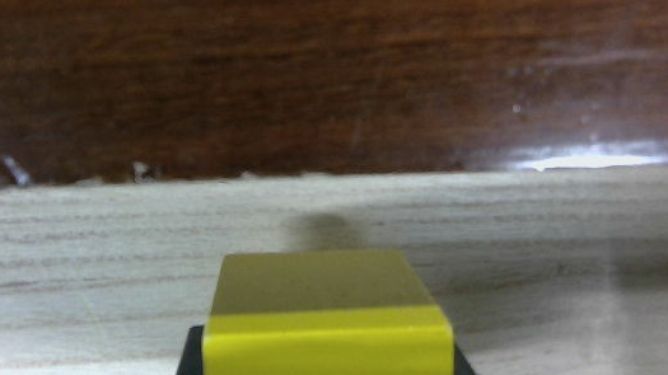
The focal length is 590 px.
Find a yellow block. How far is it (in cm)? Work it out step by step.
Location: (327, 346)
Edges: (202, 349), (452, 349)
Size in the image = 452 - 202 = 250 px
True size: about 5.1 cm
Distance from the camera = focal length * true size / size in the image = 590 * 5.1 / 250 = 12.0 cm
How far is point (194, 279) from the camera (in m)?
0.194
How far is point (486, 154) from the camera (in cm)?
10.2
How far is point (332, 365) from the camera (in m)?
0.122
